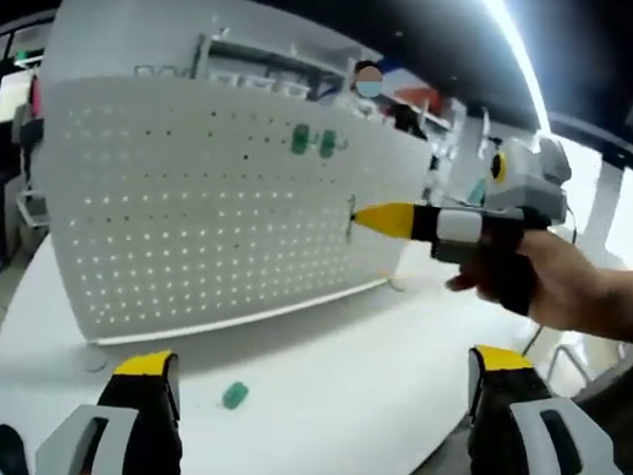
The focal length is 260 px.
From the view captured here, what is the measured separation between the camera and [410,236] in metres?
0.18

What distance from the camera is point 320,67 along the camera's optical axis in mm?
2271

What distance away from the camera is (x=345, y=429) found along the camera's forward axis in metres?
0.28

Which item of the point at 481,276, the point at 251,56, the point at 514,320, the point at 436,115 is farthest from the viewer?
the point at 436,115

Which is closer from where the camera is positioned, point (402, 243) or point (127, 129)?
point (127, 129)

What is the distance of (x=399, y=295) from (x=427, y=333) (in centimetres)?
14.6

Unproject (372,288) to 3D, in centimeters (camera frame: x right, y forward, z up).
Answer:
(14.1, 63.5, -12.8)

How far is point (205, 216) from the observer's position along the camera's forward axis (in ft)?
1.05

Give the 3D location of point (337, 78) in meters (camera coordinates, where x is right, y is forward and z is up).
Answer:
(0.238, 2.647, 1.859)

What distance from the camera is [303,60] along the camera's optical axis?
6.880 ft

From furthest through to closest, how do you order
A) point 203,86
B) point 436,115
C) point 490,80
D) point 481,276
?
point 436,115 > point 490,80 > point 203,86 > point 481,276

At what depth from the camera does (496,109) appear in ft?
11.80

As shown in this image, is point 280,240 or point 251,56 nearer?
point 280,240

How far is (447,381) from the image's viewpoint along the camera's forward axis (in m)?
0.37

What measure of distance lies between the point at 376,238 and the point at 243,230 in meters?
0.31

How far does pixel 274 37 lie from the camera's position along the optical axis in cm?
226.4

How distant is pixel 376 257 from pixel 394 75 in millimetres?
3831

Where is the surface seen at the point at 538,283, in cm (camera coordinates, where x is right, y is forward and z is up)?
(18.3, 15.5, -3.9)

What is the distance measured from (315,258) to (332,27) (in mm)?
3397

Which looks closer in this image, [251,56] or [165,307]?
[165,307]

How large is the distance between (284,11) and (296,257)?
314.7cm

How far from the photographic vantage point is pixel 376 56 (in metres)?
3.05

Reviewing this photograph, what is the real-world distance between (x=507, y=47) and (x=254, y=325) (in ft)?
12.03
